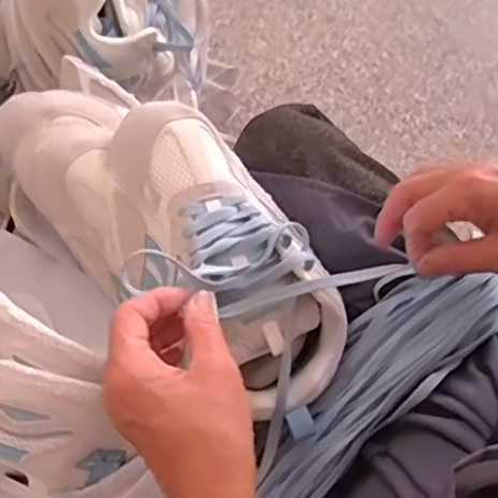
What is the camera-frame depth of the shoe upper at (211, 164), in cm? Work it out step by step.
Opposite edges: (169, 124), (318, 396)
Physical span across the view: about 21.7 cm
Apparent span = sqrt((318 - 169)^2 + (396 - 124)^2) = 310 px
Focal length: about 630 px
Distance = focal length * physical span / apparent span = 630 * 21.7 / 310 = 44.1 cm
